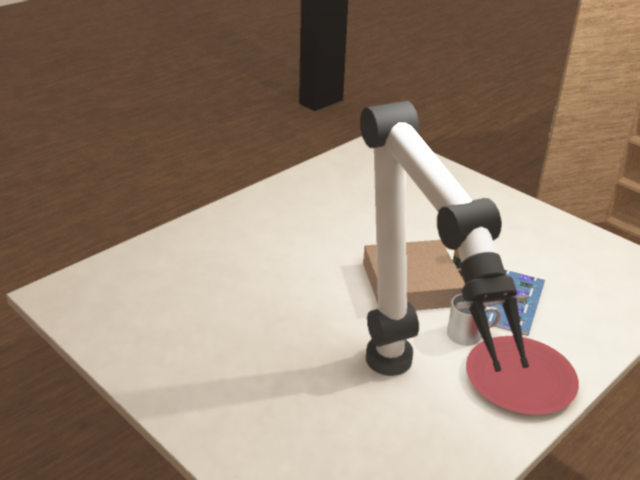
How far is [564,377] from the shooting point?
1597 mm

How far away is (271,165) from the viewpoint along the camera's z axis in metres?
3.57

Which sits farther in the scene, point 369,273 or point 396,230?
point 369,273

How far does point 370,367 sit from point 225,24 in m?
3.96

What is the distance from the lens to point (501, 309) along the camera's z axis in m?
1.77

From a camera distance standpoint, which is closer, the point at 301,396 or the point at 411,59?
the point at 301,396

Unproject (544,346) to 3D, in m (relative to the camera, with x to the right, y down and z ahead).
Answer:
(0.482, 0.229, 1.667)

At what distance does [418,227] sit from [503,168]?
5.527 ft

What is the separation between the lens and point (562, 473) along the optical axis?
216.9 cm

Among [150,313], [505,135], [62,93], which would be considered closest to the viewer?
[150,313]

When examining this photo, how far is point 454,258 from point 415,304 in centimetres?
16.9

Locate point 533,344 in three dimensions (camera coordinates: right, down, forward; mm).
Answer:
(460, 225, 1674)

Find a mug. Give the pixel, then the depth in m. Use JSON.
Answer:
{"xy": [465, 325], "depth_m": 1.653}

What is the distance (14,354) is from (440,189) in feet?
5.67

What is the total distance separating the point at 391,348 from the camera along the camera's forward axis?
5.185 feet

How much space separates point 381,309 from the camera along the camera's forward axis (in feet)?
5.08

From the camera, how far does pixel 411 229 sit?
2055 millimetres

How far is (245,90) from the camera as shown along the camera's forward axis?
13.951 feet
